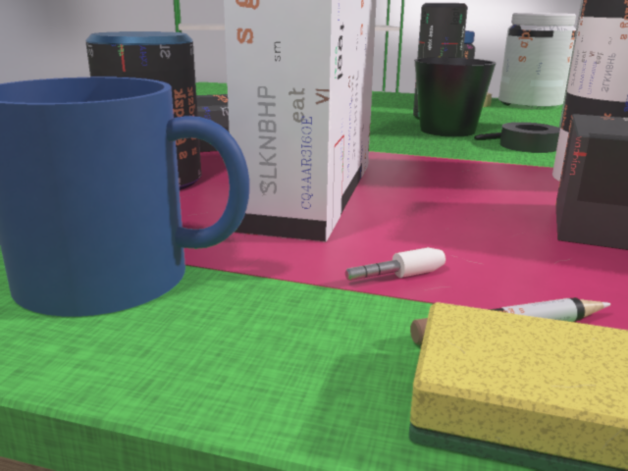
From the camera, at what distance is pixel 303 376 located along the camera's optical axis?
0.730 ft

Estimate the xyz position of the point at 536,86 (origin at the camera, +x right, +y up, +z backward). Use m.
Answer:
(0.298, 0.199, -0.770)

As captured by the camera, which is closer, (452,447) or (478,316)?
(452,447)

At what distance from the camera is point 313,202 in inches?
13.19

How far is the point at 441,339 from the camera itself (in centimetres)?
20.4

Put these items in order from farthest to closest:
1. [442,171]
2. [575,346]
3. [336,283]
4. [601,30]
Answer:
[442,171], [601,30], [336,283], [575,346]

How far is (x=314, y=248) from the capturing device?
0.335 meters

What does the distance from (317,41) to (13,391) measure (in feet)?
0.703

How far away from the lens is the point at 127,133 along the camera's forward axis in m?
0.242

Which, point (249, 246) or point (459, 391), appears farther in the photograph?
point (249, 246)

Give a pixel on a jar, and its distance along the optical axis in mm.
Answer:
(537, 60), 758 mm

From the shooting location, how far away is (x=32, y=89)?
0.288 meters

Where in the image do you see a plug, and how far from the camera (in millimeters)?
(401, 264), 297 millimeters

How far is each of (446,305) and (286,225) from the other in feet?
0.462

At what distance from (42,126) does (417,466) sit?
0.188 metres

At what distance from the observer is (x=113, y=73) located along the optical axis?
387 mm

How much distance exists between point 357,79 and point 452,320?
0.230 meters

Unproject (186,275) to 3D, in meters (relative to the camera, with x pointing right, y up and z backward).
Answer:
(-0.067, -0.021, -0.302)

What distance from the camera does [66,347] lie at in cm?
23.8
